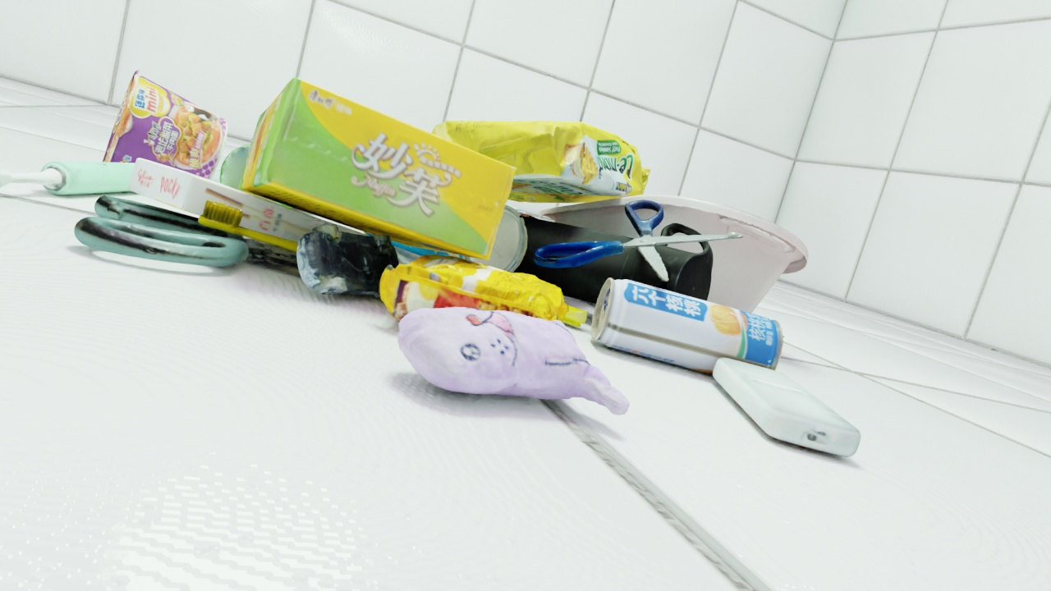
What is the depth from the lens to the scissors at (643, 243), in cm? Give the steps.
Edges: (533, 260), (742, 235)
Physical size across the view ≈ 17.4 cm
Size in the image = √((742 − 533)² + (260 − 235)²) = 210 px
Focal length ≈ 750 px
Depth = focal length × physical size / size in the image = 750 × 17.4 / 210 = 62.1 cm
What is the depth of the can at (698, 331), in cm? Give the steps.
Edges: (594, 307), (780, 356)
Physical size across the view ≈ 14.5 cm
Size in the image = √((780 − 594)² + (356 − 307)²) = 192 px
Depth = focal length × physical size / size in the image = 750 × 14.5 / 192 = 56.6 cm
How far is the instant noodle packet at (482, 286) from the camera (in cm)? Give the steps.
Edges: (385, 305), (585, 313)
Physical size across the view ≈ 13.1 cm
Size in the image = √((585 − 385)² + (313 − 305)²) = 200 px
Depth = focal length × physical size / size in the image = 750 × 13.1 / 200 = 49.1 cm
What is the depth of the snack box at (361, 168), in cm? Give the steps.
Edges: (256, 127), (503, 212)
Physical size across the view ≈ 19.6 cm
Size in the image = √((503 − 256)² + (212 − 127)²) = 261 px
Depth = focal length × physical size / size in the image = 750 × 19.6 / 261 = 56.3 cm
